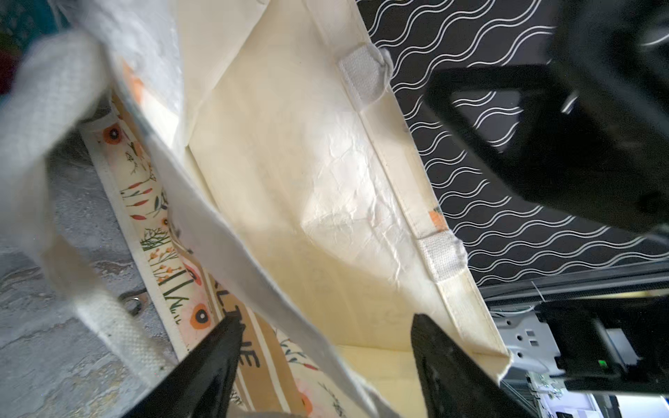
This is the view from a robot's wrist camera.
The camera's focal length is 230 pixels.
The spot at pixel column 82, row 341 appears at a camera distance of 0.216 m.
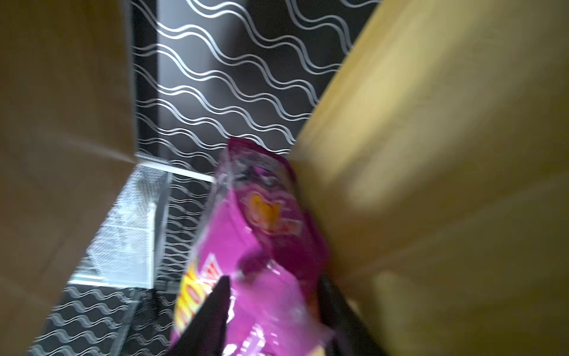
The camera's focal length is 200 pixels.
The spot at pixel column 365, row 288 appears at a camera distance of 0.089 m.
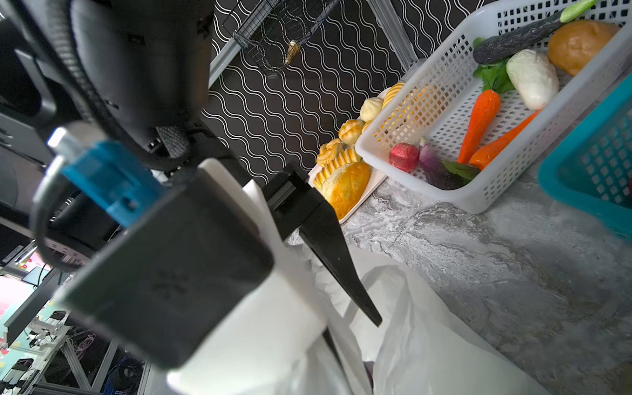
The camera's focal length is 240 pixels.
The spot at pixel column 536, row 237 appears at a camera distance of 0.299 m.
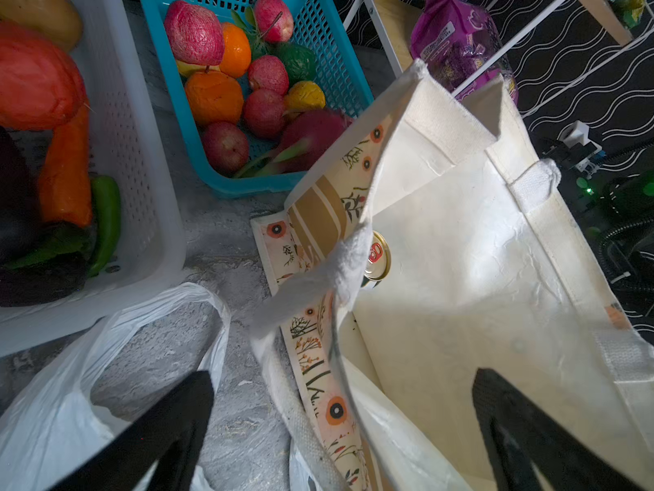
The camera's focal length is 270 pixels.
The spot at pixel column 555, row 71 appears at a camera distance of 0.480 m.
